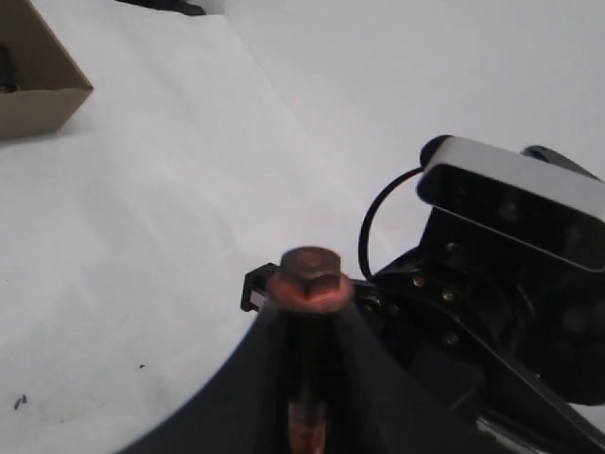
closer: the surface at <155, 323> or the surface at <377, 54>: the surface at <155, 323>
the surface at <375, 113> z-depth: 68.7 centimeters
more distant: the surface at <585, 263> or the surface at <117, 363>: the surface at <117, 363>
